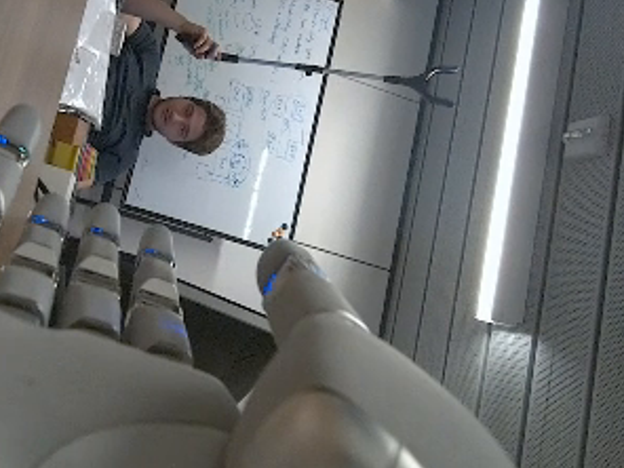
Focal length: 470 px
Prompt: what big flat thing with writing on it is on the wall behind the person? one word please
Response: whiteboard

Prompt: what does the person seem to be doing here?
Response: holding out a reacher grabber

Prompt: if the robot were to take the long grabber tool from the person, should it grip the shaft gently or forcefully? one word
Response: gently

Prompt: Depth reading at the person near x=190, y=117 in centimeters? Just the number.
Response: 163

